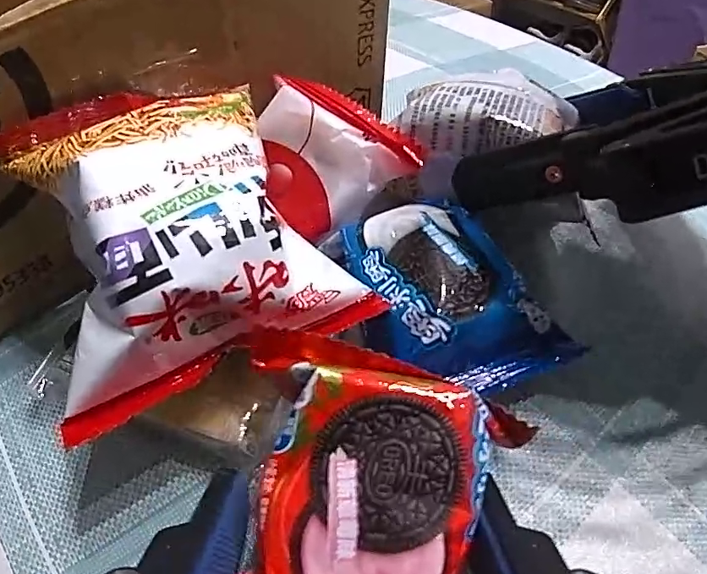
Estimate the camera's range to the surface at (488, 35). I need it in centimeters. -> Roughly 44 cm from the viewpoint.
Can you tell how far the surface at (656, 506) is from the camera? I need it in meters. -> 0.15 m, roughly.
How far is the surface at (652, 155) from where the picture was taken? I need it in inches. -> 6 in, roughly.
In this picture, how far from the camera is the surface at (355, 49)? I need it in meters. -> Roughly 0.25 m from the viewpoint.
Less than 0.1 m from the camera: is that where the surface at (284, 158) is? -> No.
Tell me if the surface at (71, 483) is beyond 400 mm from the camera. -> No.
